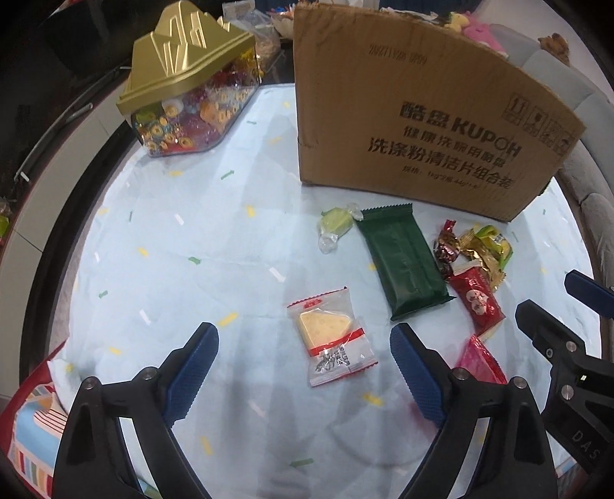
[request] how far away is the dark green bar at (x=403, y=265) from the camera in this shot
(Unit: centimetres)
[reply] 15.8
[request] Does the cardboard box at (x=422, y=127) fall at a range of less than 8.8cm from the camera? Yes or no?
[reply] No
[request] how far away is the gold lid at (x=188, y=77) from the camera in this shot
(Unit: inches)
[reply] 5.8
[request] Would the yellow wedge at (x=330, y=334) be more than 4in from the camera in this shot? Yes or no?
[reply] Yes
